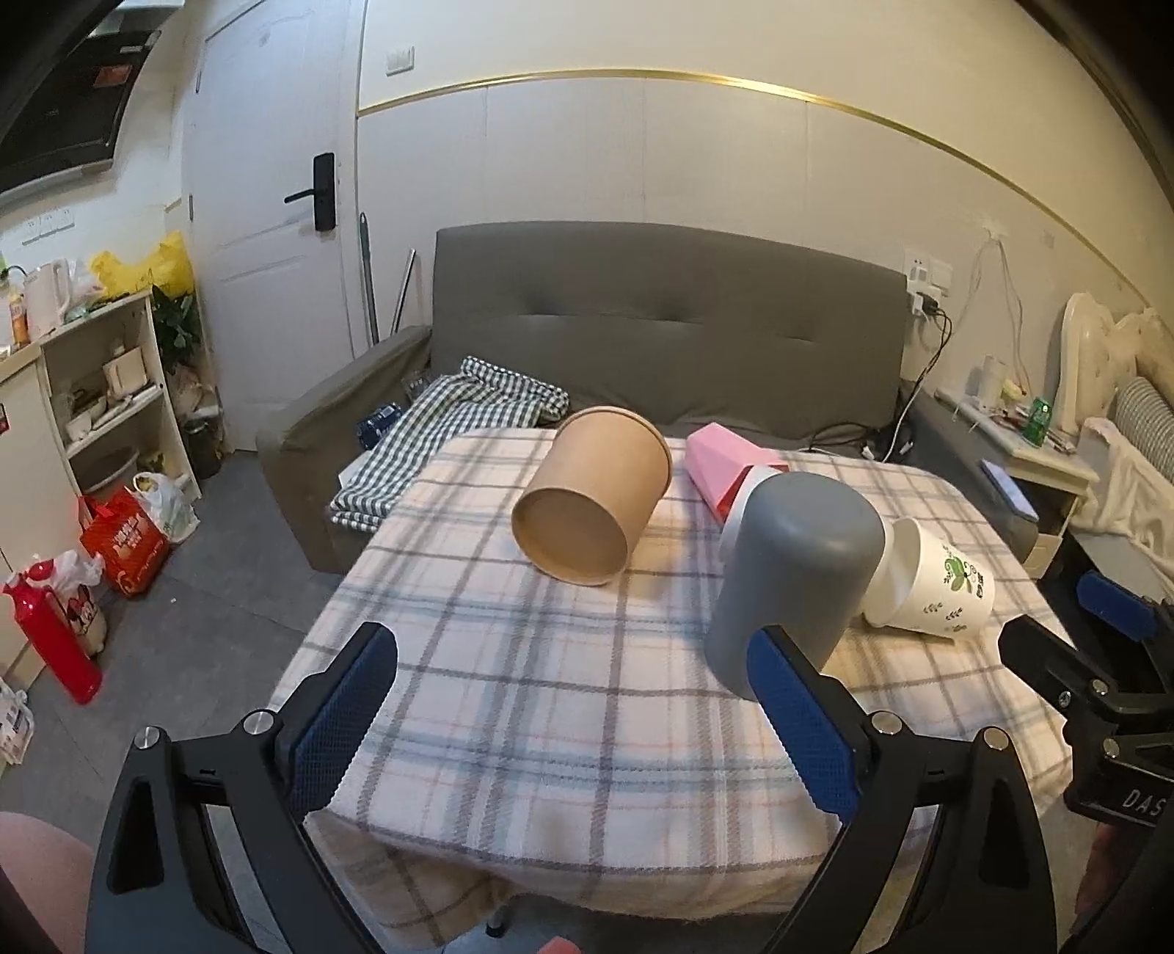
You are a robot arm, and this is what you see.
Question: Which way would a fan aimed from the white cup at pixel (931, 588) at the brown paper cup at pixel (580, 518) push the air, left or right as seen by the camera?
[1] left [2] right
Answer: 1

Question: On the horizontal interval spanning the centers of the brown paper cup at pixel (580, 518) and the white cup at pixel (931, 588), which end, left or right, is the brown paper cup at pixel (580, 518) at?
[1] right [2] left
Answer: 2

